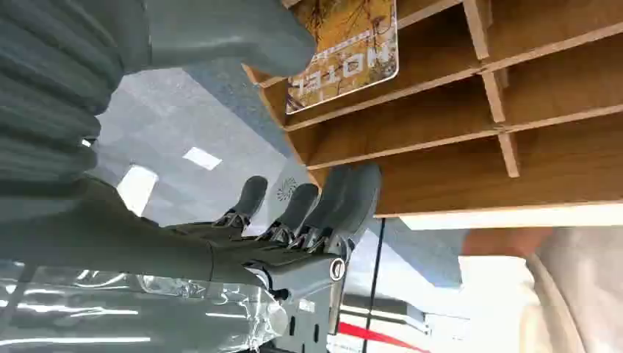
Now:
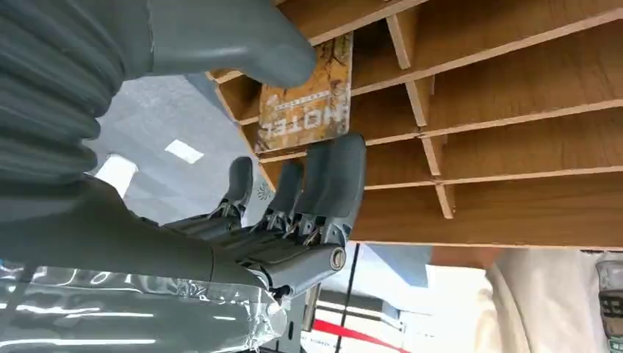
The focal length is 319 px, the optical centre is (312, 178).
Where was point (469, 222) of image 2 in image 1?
[538, 179]
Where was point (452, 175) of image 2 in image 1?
[520, 119]
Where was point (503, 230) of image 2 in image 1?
[586, 183]
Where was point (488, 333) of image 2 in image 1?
[533, 328]
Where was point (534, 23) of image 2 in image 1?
out of view
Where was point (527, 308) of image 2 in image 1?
[575, 301]
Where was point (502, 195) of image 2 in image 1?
[579, 145]
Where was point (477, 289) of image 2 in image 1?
[519, 280]
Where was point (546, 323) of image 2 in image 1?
[600, 317]
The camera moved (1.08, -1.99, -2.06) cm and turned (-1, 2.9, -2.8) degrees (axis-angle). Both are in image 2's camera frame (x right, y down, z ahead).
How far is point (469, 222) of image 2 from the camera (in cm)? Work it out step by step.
Same point in image 1: (538, 179)
Lens distortion: small
Without the rotation = (538, 179) rotated by (1, -2.9, 2.8) degrees = (514, 184)
Shift in x = 514 - 469 = 45 px
Pixels from centre = 514 - 312 = 202 px
Depth = (focal length * move right - pixels from centre * move ahead) / shift = (319 * 1.08 - 202 * (-2.06)) / 45 = (344.52 - (-416.12)) / 45 = 760.64 / 45 = 16.9 cm
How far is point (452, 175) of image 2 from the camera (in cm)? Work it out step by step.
Same point in image 1: (520, 119)
Lens distortion: small
Without the rotation = (520, 119) rotated by (1, -2.9, 2.8) degrees = (501, 125)
Shift in y = 125 - 175 = -50 px
Pixels from centre = 125 - 178 = -53 px
Depth = (focal length * move down - pixels from centre * move ahead) / shift = (319 * (-1.99) - (-53) * (-2.06)) / (-50) = (-634.81 - 109.18) / (-50) = -743.99 / (-50) = 14.9 cm
